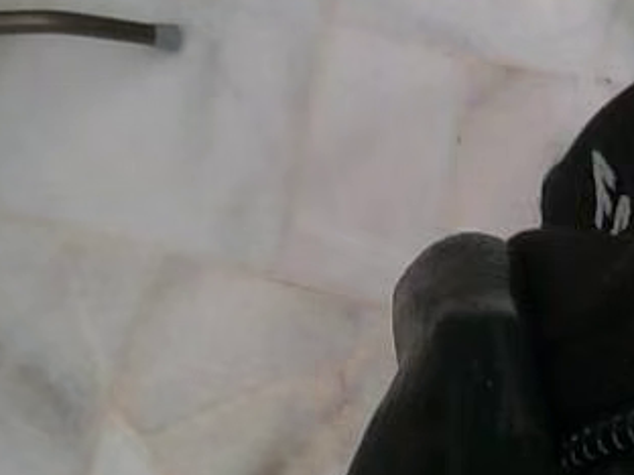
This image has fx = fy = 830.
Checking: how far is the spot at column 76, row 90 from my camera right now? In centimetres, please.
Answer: 83.2 centimetres or so.
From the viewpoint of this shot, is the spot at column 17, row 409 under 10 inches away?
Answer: no
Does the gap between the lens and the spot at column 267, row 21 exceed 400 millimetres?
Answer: yes
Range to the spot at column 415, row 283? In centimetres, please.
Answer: It's roughly 9.4 centimetres from the lens.
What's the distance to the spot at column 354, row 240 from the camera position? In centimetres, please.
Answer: The spot at column 354, row 240 sits about 72.9 centimetres away.
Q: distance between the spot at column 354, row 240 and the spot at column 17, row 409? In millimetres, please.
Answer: Roughly 320 millimetres.
